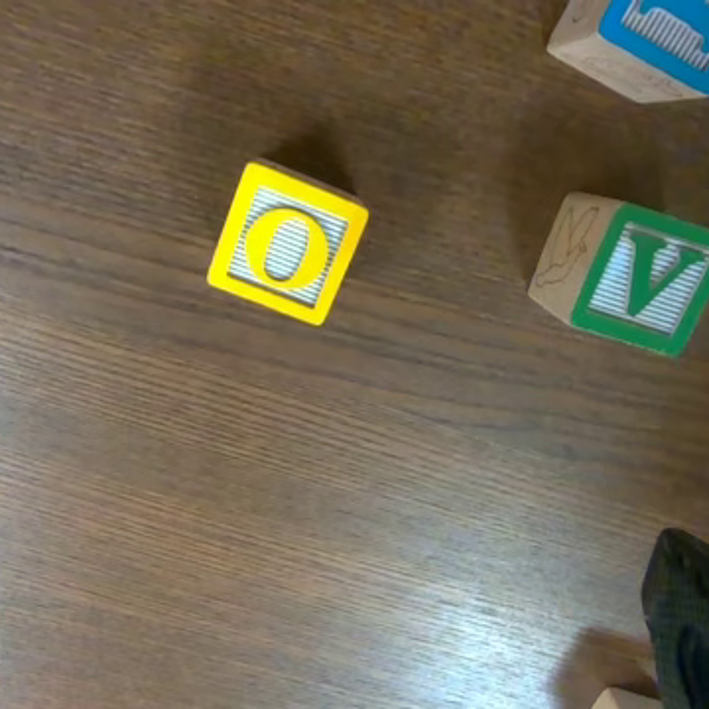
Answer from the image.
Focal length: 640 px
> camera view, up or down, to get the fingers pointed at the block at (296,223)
up
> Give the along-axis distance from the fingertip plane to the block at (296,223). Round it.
around 7 cm
